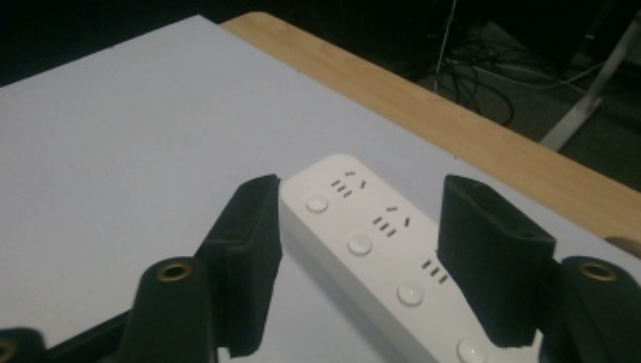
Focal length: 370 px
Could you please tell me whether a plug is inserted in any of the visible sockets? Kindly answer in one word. No
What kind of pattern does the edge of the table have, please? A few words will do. Light wood grain
Depth to pixel x=296, y=360, please. I need it in inches. 8.6
Quick check: how far is pixel x=447, y=353 from the white power strip near x=385, y=258, in inches? 2.4
Who's farther from the camera here, pixel x=164, y=16 or the white power strip near x=385, y=258? pixel x=164, y=16
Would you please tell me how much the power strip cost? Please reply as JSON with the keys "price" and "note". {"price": null, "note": "I can't tell the price from the photo."}
